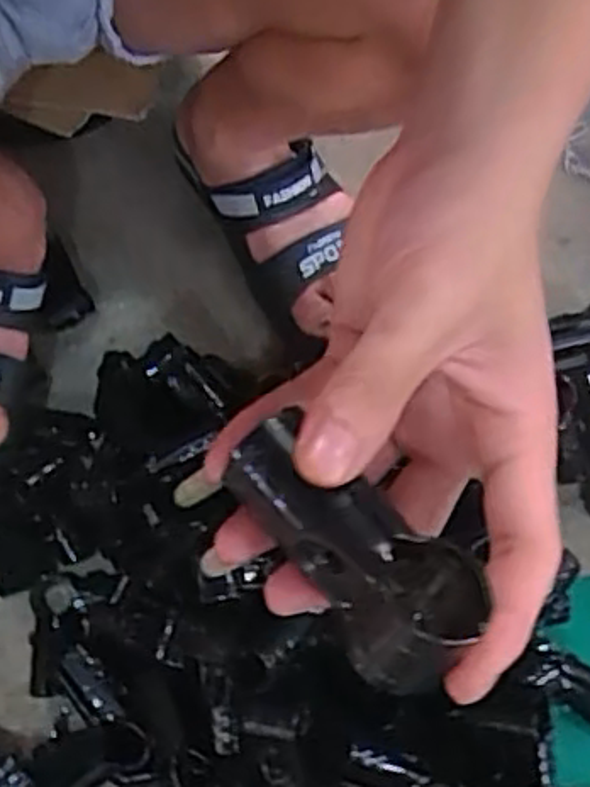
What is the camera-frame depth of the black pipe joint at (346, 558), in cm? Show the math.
Edge pixels: (235, 448), (472, 643)
Real span parallel to the image plane ≈ 8.5 cm
Span in the image = sqrt((472 - 235)^2 + (643 - 448)^2) = 307 px
Focal length ≈ 960 px
Distance from the camera = focal length * real span / span in the image = 960 * 8.5 / 307 = 26.6 cm
